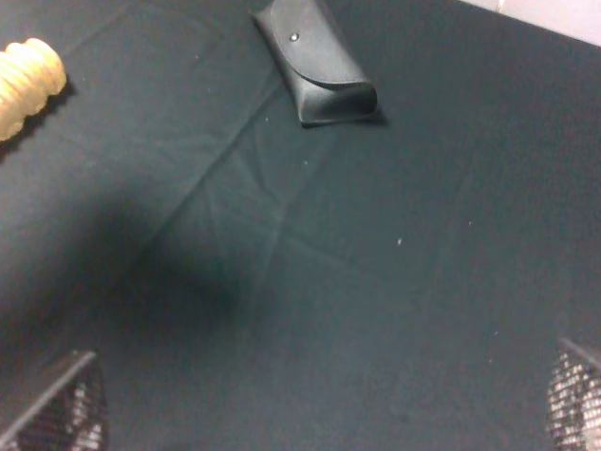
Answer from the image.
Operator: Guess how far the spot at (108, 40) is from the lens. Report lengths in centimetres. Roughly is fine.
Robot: 58
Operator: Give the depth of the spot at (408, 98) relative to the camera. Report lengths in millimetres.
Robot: 557
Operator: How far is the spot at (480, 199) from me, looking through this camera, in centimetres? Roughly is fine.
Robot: 49
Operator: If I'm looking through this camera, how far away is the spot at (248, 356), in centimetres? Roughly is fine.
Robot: 40
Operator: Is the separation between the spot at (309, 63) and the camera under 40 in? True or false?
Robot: true
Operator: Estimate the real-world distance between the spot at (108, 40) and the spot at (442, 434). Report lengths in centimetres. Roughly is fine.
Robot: 48
